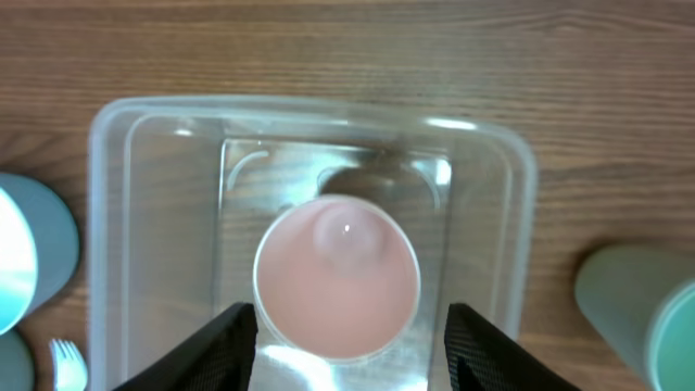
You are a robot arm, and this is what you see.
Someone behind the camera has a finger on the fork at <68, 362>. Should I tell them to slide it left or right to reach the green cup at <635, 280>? right
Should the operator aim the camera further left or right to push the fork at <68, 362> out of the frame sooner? right
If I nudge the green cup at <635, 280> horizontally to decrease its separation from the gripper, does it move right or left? left
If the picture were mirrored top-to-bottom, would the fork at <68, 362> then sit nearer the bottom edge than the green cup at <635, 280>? no
